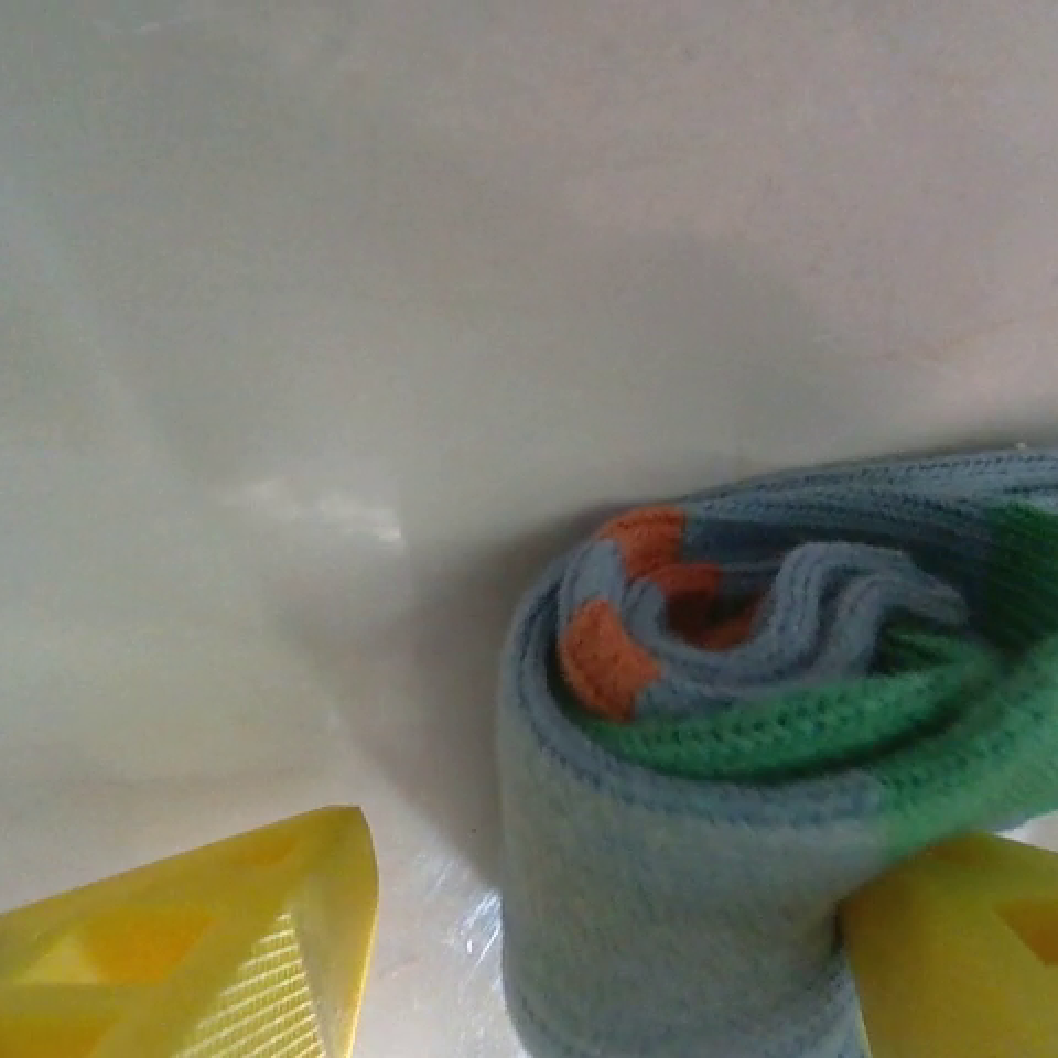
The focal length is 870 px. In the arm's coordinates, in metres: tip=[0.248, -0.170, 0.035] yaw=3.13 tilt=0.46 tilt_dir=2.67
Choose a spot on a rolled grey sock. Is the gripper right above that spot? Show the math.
Rolled grey sock: pixel (768, 662)
Spot straight below the gripper: (538, 718)
Gap right in the picture ≈ 0.016 m
Gap up in the picture ≈ 0.024 m
Picture right, in the arm's axes = (cos(yaw), sin(yaw)) = (cos(3.13), sin(3.13)) = (-1.000, 0.012)
Picture up, in the arm's axes = (-sin(yaw), cos(yaw)) = (-0.012, -1.000)
Move = gap right · picture right + gap up · picture up = 0.016 · (-1.000, 0.012) + 0.024 · (-0.012, -1.000) = (-0.016, -0.024) m
New position = tip + move = (0.248, -0.170) + (-0.016, -0.024) = (0.232, -0.194) m
Length of the move = √((-0.016)² + (-0.024)²) = 0.029 m
Lined up (within 0.02 m)? 0.029 ≥ 0.02, so no
